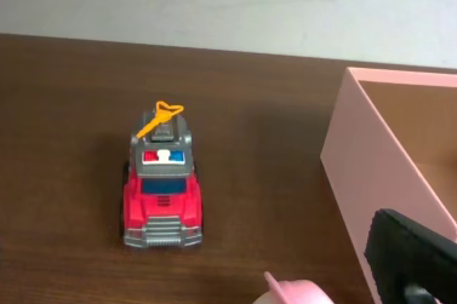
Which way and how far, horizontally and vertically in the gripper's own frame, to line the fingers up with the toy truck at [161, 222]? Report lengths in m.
0.017m left, 0.131m down

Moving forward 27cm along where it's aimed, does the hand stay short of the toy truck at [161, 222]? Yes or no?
No

